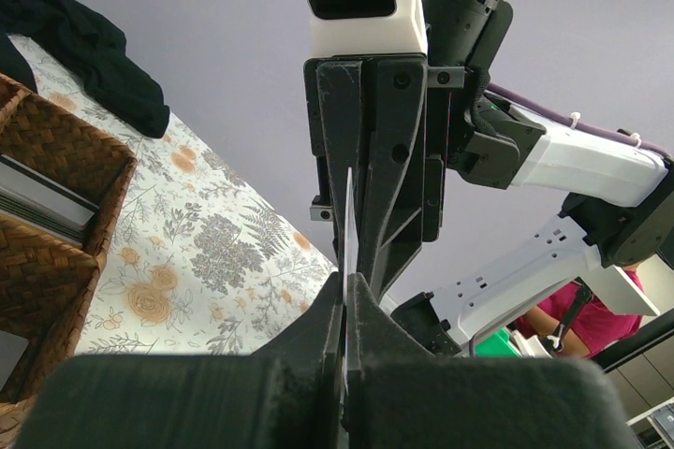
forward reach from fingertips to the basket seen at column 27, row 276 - 5.9 centimetres
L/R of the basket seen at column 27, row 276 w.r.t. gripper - left
